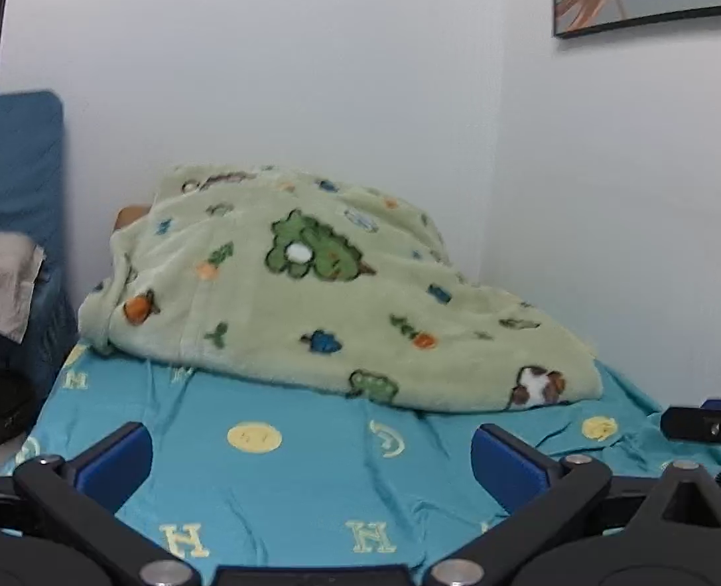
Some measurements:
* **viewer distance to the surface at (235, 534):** 40.9 cm.
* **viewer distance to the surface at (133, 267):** 77.5 cm.
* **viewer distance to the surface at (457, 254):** 146.2 cm.
